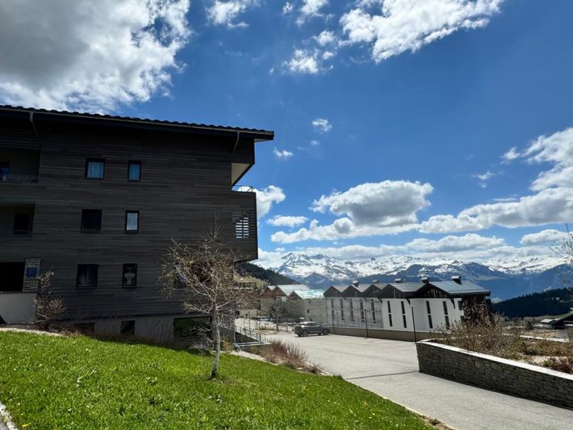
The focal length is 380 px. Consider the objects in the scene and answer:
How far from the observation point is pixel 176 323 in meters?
23.1

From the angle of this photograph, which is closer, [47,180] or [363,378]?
[363,378]

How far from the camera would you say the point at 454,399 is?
529 inches

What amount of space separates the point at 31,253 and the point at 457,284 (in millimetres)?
35272

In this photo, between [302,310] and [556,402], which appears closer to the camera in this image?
[556,402]

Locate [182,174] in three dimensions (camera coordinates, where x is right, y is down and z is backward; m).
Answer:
(-7.00, -2.69, -24.27)

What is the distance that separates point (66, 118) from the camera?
2138 centimetres

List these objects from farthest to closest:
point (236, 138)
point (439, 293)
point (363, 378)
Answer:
point (439, 293) > point (236, 138) > point (363, 378)

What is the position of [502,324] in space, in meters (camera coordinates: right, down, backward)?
(11.74, 5.98, -22.35)

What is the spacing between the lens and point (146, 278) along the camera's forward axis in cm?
2237

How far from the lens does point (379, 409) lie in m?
10.7

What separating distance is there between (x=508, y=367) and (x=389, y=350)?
14992 mm

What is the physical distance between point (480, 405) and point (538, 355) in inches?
268

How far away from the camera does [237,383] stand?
10657 mm

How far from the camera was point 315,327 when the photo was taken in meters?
47.0

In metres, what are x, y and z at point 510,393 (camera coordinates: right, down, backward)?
(7.49, 6.00, -13.88)

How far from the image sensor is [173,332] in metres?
22.7

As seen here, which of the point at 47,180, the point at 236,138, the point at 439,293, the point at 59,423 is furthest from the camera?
the point at 439,293

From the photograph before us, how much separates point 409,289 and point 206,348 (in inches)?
979

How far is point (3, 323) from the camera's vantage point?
1747 centimetres

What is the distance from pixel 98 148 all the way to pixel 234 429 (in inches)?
832

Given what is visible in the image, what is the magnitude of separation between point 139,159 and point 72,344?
13448mm

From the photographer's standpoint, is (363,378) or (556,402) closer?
(556,402)
